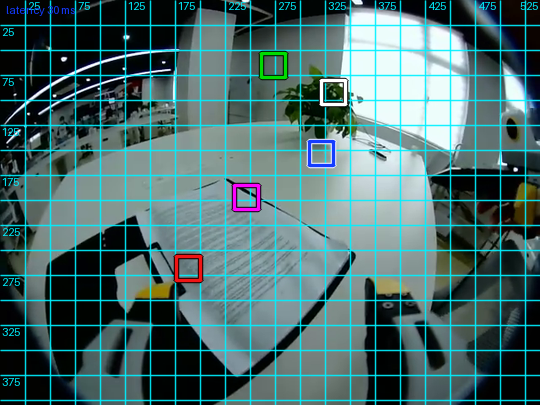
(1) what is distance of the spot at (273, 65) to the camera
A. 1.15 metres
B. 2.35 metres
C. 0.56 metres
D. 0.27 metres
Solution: B
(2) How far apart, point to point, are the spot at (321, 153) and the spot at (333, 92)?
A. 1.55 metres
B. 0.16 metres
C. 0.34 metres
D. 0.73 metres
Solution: C
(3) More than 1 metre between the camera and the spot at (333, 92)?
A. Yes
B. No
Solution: B
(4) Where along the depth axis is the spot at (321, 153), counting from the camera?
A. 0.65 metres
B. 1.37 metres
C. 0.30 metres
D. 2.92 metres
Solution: A
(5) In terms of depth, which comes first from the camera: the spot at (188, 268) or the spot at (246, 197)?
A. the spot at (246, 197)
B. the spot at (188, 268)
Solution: B
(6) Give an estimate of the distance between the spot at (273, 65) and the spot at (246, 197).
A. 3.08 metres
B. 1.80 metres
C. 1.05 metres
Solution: A
